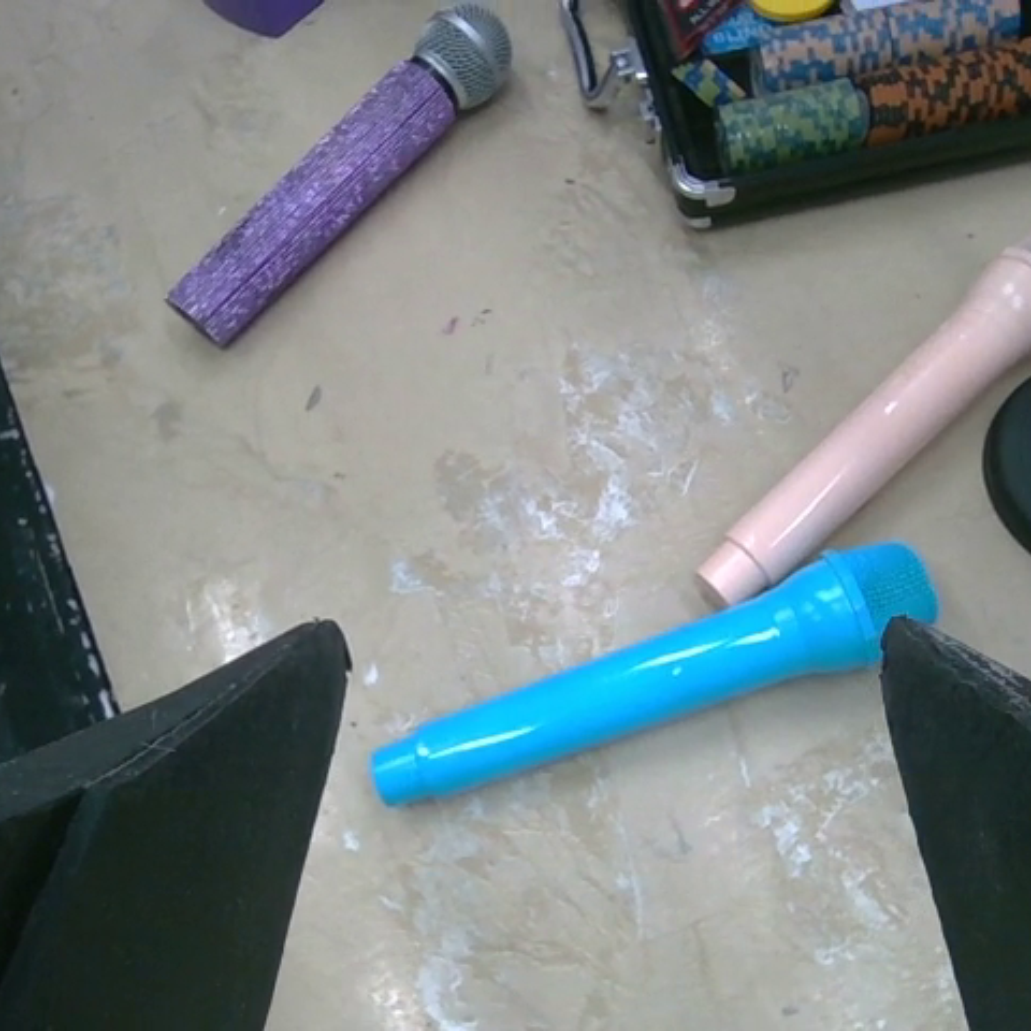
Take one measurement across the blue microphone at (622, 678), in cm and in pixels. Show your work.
Actual span ≈ 23.0 cm
Endpoints: (372, 755), (929, 584)
Apparent span = sqrt((929 - 372)^2 + (755 - 584)^2) = 583 px
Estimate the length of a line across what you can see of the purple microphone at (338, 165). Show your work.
Actual span ≈ 4.0 cm
Endpoints: (316, 144), (375, 200)
Apparent span = sqrt((375 - 316)^2 + (200 - 144)^2) = 81 px
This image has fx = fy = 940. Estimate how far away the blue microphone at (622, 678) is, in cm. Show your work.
Depth = focal length * actual span / apparent span = 940 * 23.0 / 583 = 37.1 cm
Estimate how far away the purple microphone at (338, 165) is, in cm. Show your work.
Depth = focal length * actual span / apparent span = 940 * 4.0 / 81 = 46.4 cm
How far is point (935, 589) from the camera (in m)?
0.40
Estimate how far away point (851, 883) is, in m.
0.36
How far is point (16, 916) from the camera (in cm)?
6.9
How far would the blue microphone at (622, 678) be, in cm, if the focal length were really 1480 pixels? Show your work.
Depth = focal length * actual span / apparent span = 1480 * 23.0 / 583 = 58.4 cm
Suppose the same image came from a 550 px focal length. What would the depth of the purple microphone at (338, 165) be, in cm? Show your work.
Depth = focal length * actual span / apparent span = 550 * 4.0 / 81 = 27.2 cm
